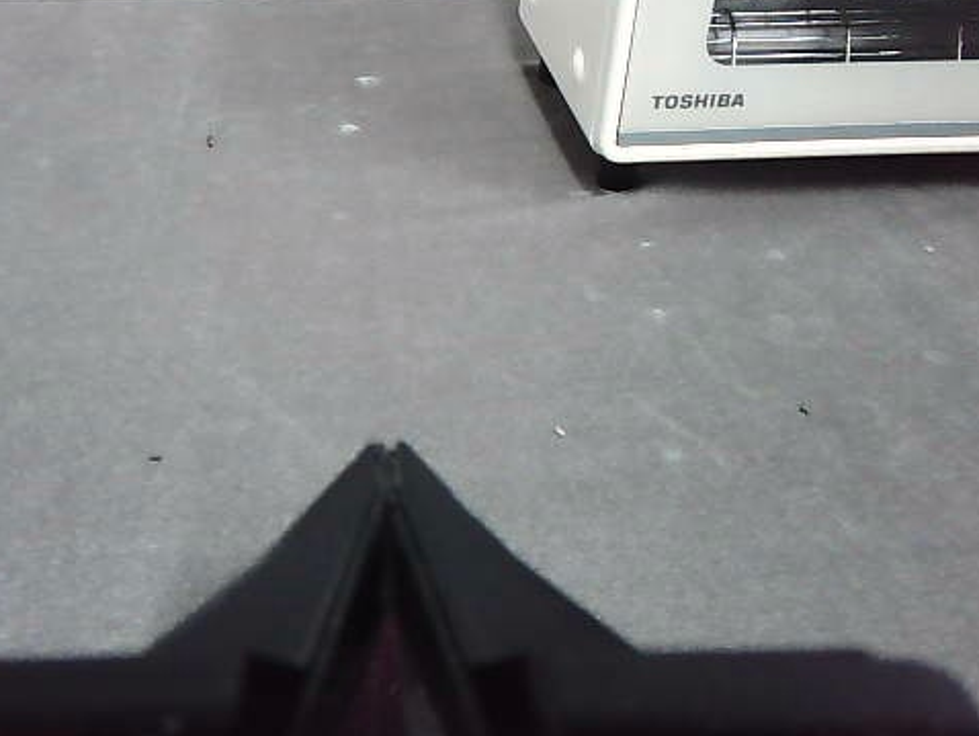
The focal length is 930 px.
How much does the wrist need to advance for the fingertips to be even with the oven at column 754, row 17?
about 12 inches
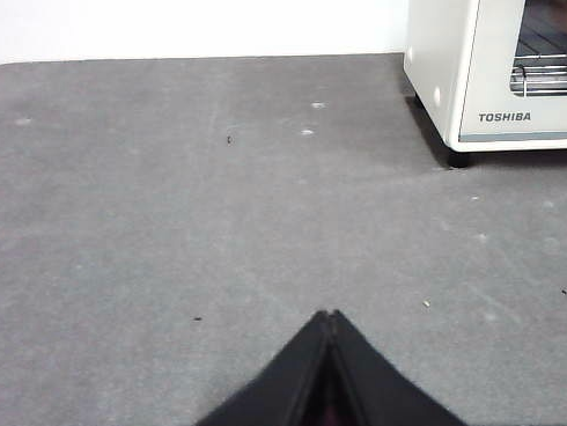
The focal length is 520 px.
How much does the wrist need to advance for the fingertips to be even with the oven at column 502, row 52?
about 12 inches
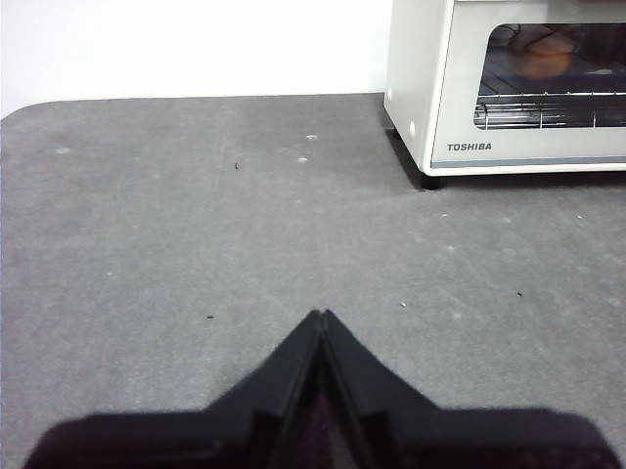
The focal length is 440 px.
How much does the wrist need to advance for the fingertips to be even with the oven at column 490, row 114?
about 12 inches
